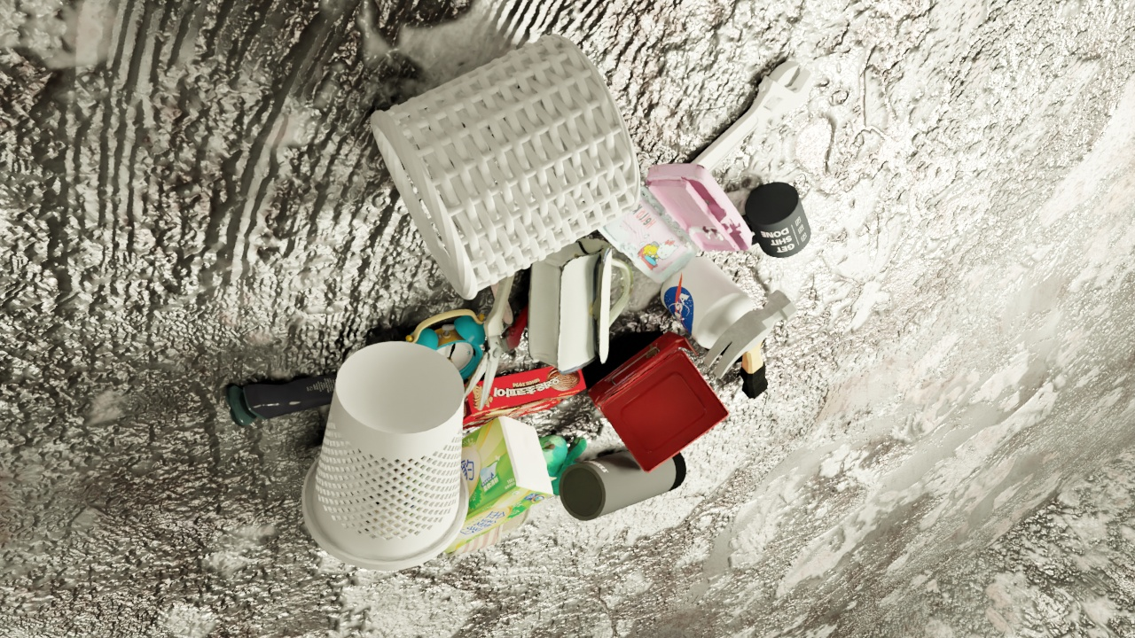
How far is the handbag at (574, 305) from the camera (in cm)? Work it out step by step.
Opposite edges: (580, 239), (580, 369)
True size across the line of sight ≈ 16.0 cm
Size in pixels = 369 - 239 = 130 px
Focal length ≈ 810 px
Distance from the camera = focal length * true size / size in pixels = 810 * 16.0 / 130 = 99.7 cm
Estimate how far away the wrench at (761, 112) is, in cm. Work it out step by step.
Opposite edges: (694, 164), (808, 69)
True size across the line of sight ≈ 18.2 cm
Size in pixels = sqrt((808 - 694)^2 + (164 - 69)^2) = 148 px
Distance from the camera = focal length * true size / size in pixels = 810 * 18.2 / 148 = 99.6 cm
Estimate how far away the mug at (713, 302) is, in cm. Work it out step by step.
Opposite edges: (673, 274), (726, 330)
True size across the line of sight ≈ 10.6 cm
Size in pixels = sqrt((726 - 673)^2 + (330 - 274)^2) = 77 px
Distance from the camera = focal length * true size / size in pixels = 810 * 10.6 / 77 = 111.5 cm
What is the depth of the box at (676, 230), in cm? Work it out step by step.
Opposite edges: (652, 165), (743, 250)
True size across the line of sight ≈ 15.4 cm
Size in pixels = sqrt((743 - 652)^2 + (250 - 165)^2) = 125 px
Distance from the camera = focal length * true size / size in pixels = 810 * 15.4 / 125 = 99.8 cm
